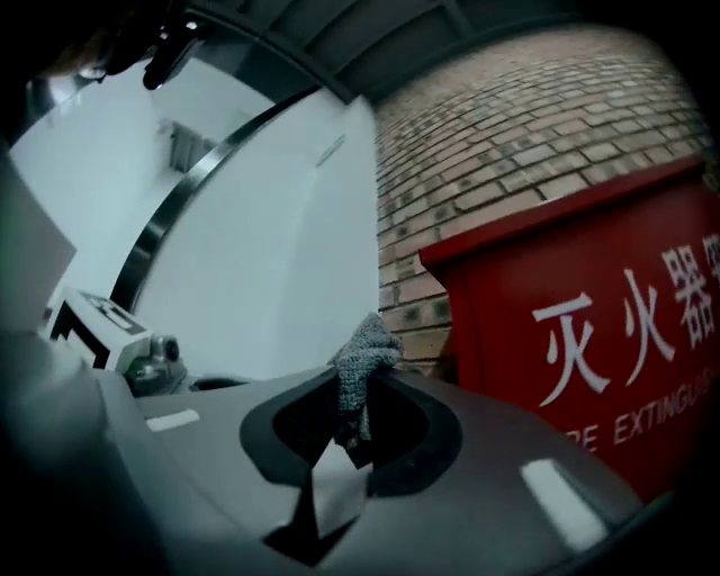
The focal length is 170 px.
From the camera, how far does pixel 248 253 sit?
34.5 cm

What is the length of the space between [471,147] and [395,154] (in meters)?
0.350

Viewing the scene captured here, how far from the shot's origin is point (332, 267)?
416 millimetres

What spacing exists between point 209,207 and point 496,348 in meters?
0.556

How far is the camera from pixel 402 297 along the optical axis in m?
0.389

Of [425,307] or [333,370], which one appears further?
[425,307]

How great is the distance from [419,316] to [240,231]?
0.455m

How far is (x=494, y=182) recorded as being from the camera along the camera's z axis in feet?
0.971

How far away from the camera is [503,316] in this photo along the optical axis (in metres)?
0.093

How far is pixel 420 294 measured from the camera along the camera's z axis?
1.175 ft

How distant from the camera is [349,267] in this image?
1.418 feet

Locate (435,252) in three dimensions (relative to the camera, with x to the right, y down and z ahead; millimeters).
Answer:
(63, -29, 133)

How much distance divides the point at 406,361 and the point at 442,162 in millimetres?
566

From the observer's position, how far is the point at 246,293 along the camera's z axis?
32.3 centimetres

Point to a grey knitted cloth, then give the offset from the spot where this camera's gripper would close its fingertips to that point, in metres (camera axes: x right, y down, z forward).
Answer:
(362, 358), offset (0.008, -0.013, -0.015)

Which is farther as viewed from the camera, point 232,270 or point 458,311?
point 232,270

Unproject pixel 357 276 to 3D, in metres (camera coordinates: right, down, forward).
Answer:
(-0.009, -0.028, 0.431)

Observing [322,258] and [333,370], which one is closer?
[333,370]
